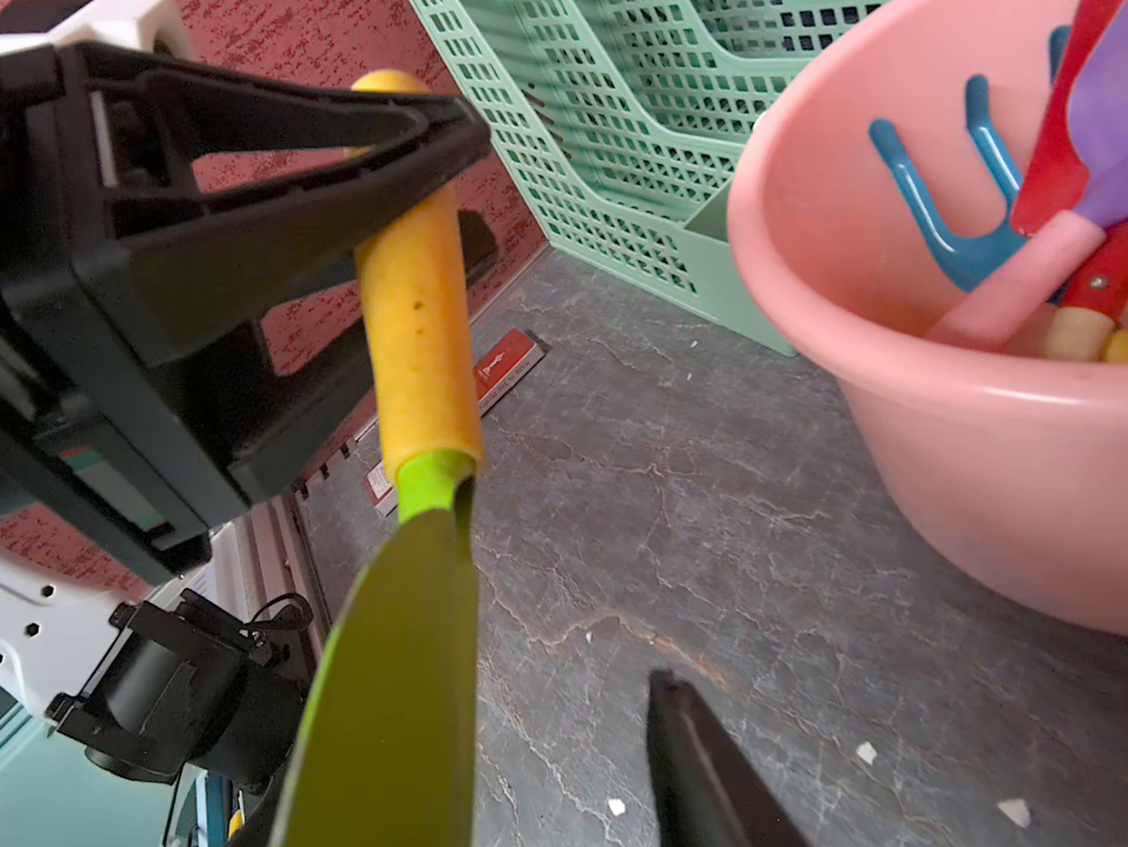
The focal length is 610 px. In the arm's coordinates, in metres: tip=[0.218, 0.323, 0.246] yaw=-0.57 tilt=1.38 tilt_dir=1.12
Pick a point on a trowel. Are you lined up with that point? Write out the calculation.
Trowel: pixel (416, 332)
Where the gripper would land, going straight down: below the picture
Gap right in the picture ≈ 0.002 m
Gap up in the picture ≈ 0.052 m
Picture right, in the arm's axes = (cos(yaw), sin(yaw)) = (cos(-0.57), sin(-0.57)) = (0.842, -0.540)
Picture up, in the arm's axes = (-sin(yaw), cos(yaw)) = (0.540, 0.842)
Move = gap right × picture right + gap up × picture up = 0.002 × (0.842, -0.540) + 0.052 × (0.540, 0.842) = (0.030, 0.043) m
New position = tip + move = (0.218, 0.323) + (0.030, 0.043) = (0.248, 0.366) m
Distance to move = √(0.030² + 0.043²) = 0.052 m
Lined up (within 0.02 m)? 0.052 ≥ 0.02, so no
